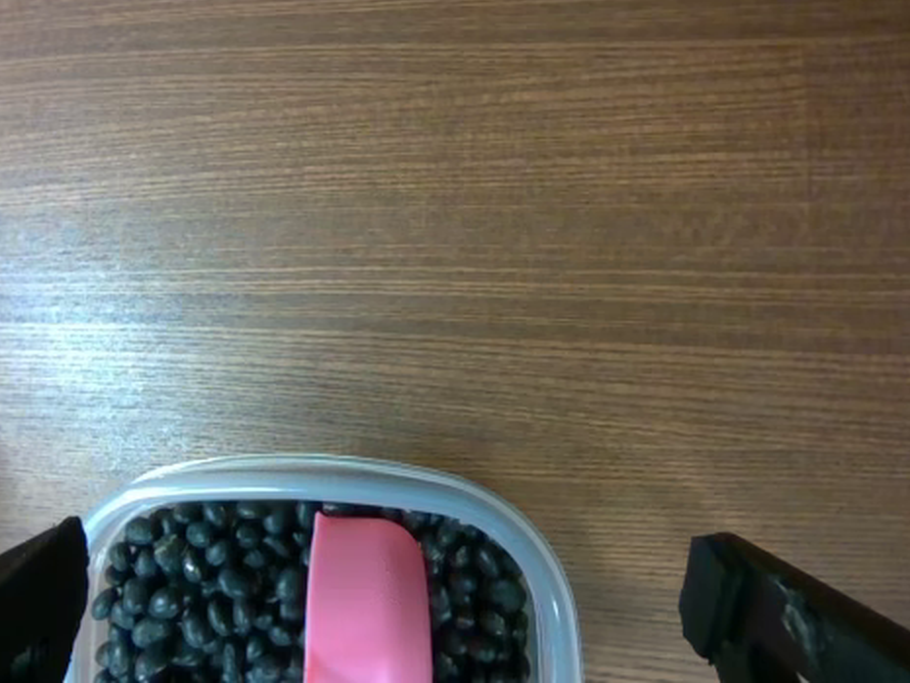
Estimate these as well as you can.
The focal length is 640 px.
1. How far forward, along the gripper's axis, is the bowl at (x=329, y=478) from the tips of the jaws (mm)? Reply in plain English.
For the fingertips to be even with the bowl at (x=329, y=478), the arm must advance 81 millimeters.
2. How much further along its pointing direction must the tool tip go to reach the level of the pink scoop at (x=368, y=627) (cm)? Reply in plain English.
Ignoring sideways offset, the pink scoop at (x=368, y=627) is ahead of the fingertips along the tool axis by 5.5 centimeters.
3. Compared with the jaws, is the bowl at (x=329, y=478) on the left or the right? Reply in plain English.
Relative to the end effector, the bowl at (x=329, y=478) falls on the left.
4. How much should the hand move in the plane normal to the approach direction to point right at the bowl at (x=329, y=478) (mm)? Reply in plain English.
The in-plane displacement from the gripper axis to the bowl at (x=329, y=478) amounts to 20 millimeters left and 48 millimeters down.
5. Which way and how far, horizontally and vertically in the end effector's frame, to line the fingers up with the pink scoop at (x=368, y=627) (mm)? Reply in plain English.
In the gripper's own frame, pointing the fingers straight at the pink scoop at (x=368, y=627) calls for a shift of 8 millimeters left and 79 millimeters down.
